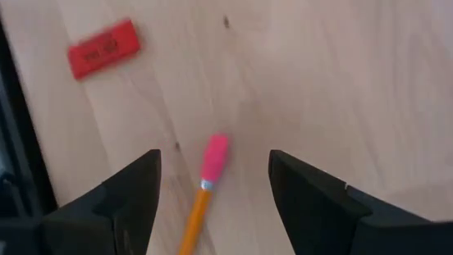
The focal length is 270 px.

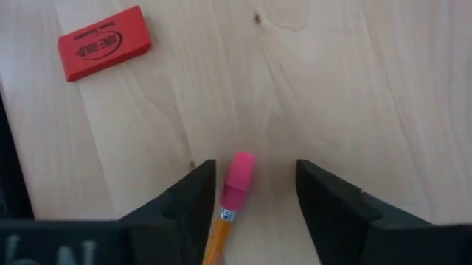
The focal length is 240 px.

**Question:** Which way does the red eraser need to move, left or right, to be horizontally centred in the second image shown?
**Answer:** right

